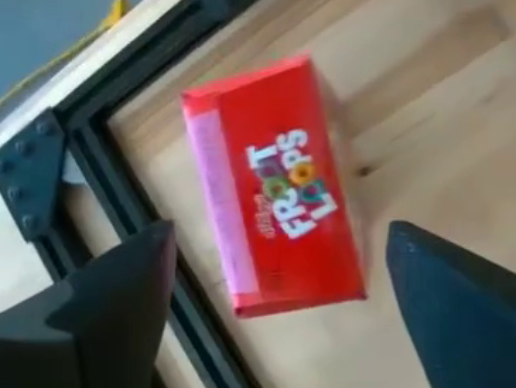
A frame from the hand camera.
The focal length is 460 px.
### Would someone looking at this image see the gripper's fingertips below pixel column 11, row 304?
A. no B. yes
A

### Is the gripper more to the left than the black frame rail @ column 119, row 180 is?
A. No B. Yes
A

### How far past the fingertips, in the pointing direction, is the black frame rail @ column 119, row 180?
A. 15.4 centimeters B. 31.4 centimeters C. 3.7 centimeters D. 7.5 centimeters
A

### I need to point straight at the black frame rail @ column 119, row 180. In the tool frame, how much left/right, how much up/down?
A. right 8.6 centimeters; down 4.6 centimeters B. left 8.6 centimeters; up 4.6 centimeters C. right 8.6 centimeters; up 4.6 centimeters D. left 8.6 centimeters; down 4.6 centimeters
D

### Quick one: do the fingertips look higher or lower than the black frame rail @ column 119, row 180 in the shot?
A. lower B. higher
A

